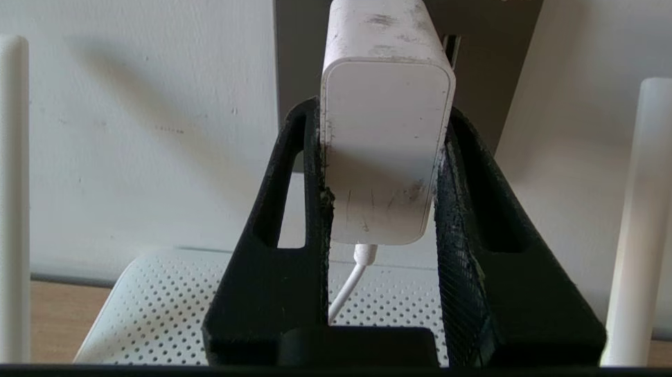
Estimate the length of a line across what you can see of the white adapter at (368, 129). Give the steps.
Physical span ≈ 2.9 cm
Edges: (320, 126), (445, 136)
Apparent span = √((445 - 320)² + (136 - 126)²) = 125 px
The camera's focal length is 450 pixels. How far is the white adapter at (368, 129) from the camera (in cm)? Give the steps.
Depth = focal length · physical span / apparent span = 450 · 2.9 / 125 = 10.4 cm
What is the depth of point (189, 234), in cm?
21.8
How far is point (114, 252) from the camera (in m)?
0.23
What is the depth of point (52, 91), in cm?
17.8
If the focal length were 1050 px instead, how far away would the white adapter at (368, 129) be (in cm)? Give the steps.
Depth = focal length · physical span / apparent span = 1050 · 2.9 / 125 = 24.4 cm
